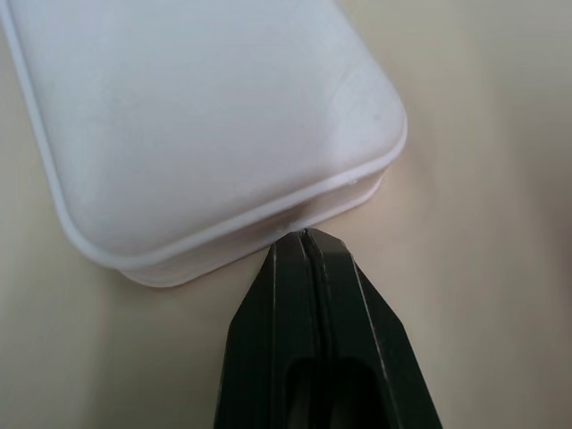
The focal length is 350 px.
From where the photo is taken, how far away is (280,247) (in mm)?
68

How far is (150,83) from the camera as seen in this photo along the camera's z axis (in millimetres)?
85

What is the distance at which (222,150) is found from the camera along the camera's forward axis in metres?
0.079

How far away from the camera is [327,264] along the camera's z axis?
0.069m

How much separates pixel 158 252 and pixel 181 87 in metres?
0.041

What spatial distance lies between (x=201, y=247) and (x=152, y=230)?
1.1 centimetres

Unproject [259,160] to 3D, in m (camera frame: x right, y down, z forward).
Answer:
(-0.005, -0.012, 0.079)

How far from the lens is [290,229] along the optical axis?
0.085 meters

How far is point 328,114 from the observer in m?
0.084

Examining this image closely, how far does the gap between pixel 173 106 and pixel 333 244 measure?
0.161ft

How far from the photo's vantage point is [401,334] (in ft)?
0.197

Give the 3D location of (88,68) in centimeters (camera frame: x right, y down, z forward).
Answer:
(-4.8, -3.6, 8.7)

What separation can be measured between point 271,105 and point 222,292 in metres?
0.047

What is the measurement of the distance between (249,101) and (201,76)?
1.4 cm

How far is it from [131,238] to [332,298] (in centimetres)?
4.2

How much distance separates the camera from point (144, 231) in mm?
72

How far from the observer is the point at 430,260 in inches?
3.77

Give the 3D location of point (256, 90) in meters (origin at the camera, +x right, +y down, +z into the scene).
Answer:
(-0.006, -0.030, 0.086)
